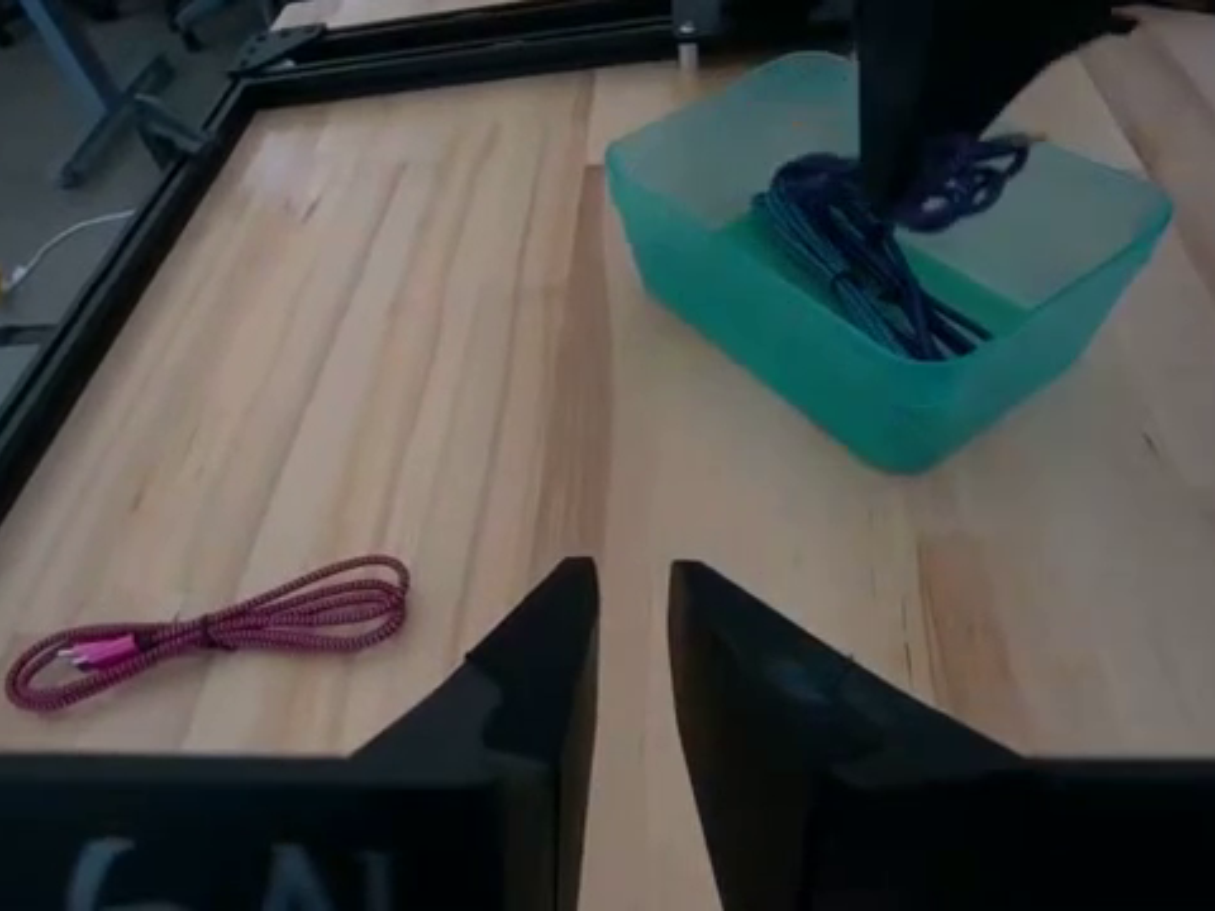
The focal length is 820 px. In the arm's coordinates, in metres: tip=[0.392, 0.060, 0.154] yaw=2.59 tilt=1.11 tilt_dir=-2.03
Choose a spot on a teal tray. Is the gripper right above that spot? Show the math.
Teal tray: at (1034, 264)
Where the gripper would land: below the picture
Gap right in the picture ≈ 0.161 m
Gap up in the picture ≈ 0.229 m
Picture right, in the arm's axes = (cos(yaw), sin(yaw)) = (cos(2.59), sin(2.59)) = (-0.852, 0.524)
Picture up, in the arm's axes = (-sin(yaw), cos(yaw)) = (-0.524, -0.852)
Move = gap right × picture right + gap up × picture up = 0.161 × (-0.852, 0.524) + 0.229 × (-0.524, -0.852) = (-0.257, -0.111) m
Target = tip + move = (0.392, 0.060) + (-0.257, -0.111) = (0.135, -0.051) m
Distance to move = √((-0.257)² + (-0.111)²) = 0.280 m
Lined up (within 0.02 m)? 0.280 ≥ 0.02, so no
